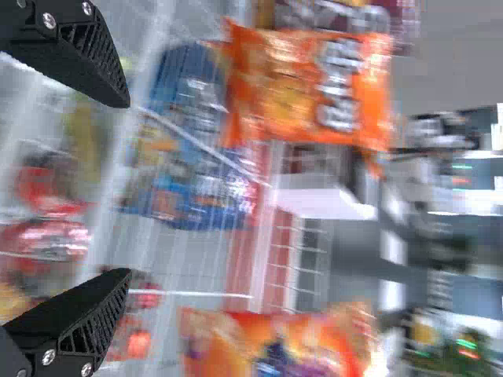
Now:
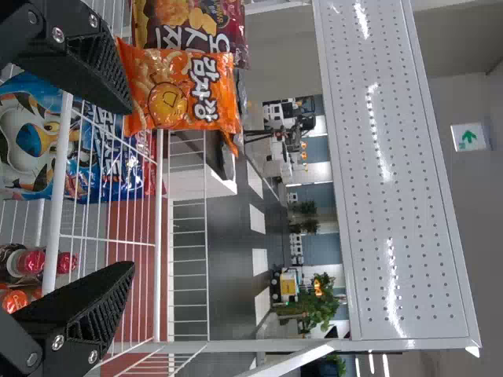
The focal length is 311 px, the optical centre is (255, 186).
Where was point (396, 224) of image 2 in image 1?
out of view
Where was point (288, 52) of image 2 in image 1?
[455, 51]
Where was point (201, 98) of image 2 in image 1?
[332, 97]
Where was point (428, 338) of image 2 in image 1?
out of view
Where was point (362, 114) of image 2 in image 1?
out of view
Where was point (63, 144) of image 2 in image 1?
[116, 155]
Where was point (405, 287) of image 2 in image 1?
out of view
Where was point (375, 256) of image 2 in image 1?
out of view
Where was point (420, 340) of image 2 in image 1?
out of view
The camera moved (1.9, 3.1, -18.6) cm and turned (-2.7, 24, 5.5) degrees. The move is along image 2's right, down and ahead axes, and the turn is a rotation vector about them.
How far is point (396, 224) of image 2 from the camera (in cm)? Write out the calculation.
Same point in image 1: out of view, so can't triangulate
Estimated depth: about 52.9 cm
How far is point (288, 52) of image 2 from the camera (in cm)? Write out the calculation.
Same point in image 1: (455, 51)
Lens distortion: small
With the camera's turn undone = (455, 51) rotated by (2.7, -24, -5.5) degrees = (293, 44)
Parallax in y = 44 - 52 = -8 px, too small to triangulate
Estimated depth: about 202.9 cm
